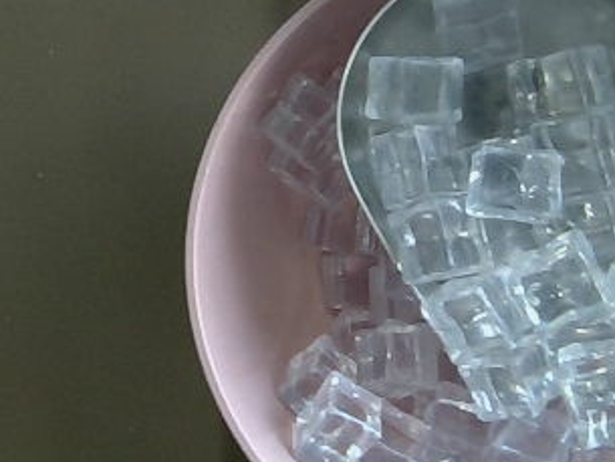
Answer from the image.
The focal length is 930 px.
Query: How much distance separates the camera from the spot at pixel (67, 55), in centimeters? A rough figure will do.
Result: 38 centimeters
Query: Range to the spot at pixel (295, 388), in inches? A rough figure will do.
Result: 12 inches
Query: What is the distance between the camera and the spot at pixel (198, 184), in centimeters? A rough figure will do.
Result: 28 centimeters
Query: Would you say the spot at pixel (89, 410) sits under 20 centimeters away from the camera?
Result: no
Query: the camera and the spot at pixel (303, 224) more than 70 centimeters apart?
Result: no
